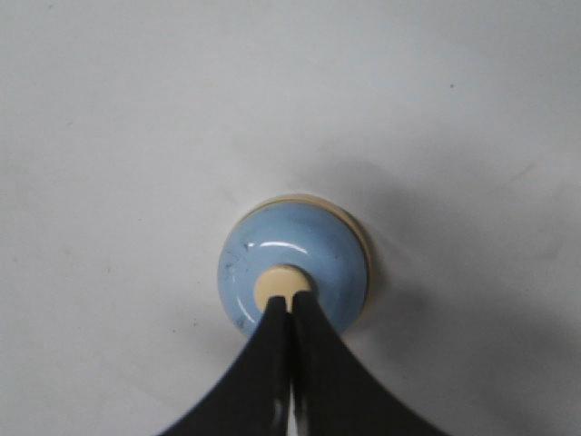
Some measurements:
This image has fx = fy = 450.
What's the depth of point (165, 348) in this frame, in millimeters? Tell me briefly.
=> Close to 208 millimetres.
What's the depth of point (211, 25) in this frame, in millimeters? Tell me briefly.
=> Close to 195 millimetres.
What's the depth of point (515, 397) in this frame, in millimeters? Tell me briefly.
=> Close to 190 millimetres.
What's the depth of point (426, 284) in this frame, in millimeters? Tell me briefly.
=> Close to 191 millimetres.
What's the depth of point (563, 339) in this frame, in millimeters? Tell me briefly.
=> Close to 186 millimetres.
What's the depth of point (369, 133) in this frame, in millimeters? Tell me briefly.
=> Close to 190 millimetres.
